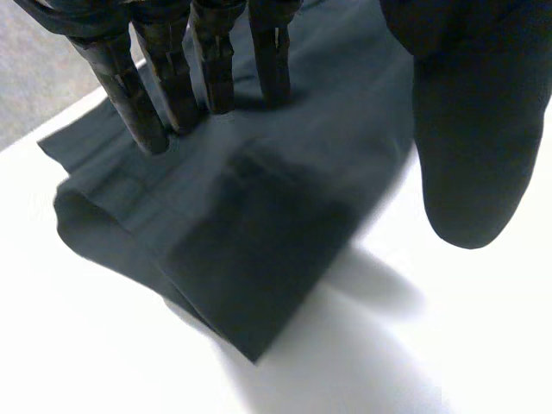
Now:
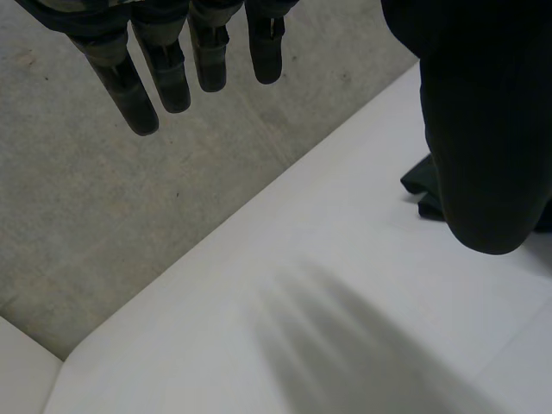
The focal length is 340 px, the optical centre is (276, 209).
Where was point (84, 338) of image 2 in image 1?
out of view
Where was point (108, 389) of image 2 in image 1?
out of view
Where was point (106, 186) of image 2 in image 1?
out of view
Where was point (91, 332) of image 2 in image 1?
out of view
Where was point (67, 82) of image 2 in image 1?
out of view
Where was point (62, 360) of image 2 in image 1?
out of view
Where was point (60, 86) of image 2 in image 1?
out of view
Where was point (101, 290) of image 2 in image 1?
out of view
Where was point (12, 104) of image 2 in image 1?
out of view
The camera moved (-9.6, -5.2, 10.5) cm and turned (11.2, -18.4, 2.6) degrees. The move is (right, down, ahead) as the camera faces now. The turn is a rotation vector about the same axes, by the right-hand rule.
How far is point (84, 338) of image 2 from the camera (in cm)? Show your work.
In image 1: out of view, so can't triangulate
Depth ~ 63.1 cm
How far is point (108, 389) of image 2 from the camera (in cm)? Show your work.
In image 1: out of view, so can't triangulate
Depth ~ 45.1 cm
